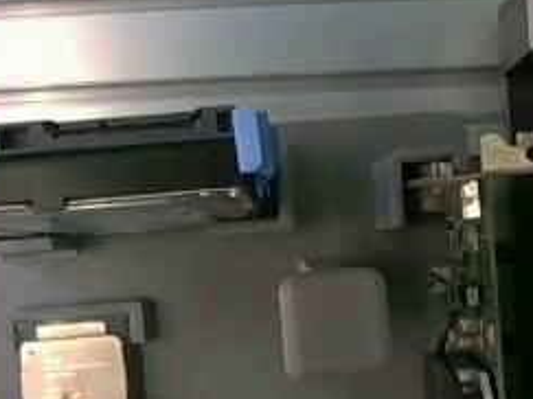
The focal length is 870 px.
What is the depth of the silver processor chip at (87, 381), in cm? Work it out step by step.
Actual size ≈ 4.2 cm
Edge pixels: (23, 387), (126, 378)
Size in pixels = √((126 − 23)² + (387 − 378)²) = 103 px
Depth = focal length × actual size ÷ size in pixels = 870 × 4.2 ÷ 103 = 35.5 cm
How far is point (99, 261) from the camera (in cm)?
37.0
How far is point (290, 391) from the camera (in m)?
0.371
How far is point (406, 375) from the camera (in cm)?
37.1
